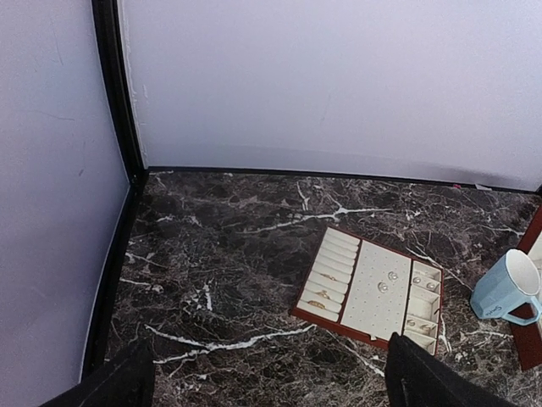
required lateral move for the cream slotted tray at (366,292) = right
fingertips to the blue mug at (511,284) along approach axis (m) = 0.161
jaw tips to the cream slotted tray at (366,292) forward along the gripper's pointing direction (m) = 0.229
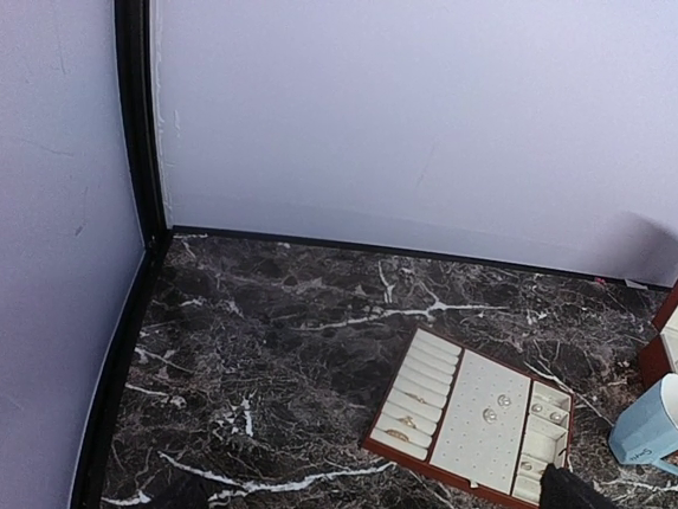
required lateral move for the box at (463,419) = right
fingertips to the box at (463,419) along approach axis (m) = 0.236
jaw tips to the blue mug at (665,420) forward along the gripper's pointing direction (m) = 0.179
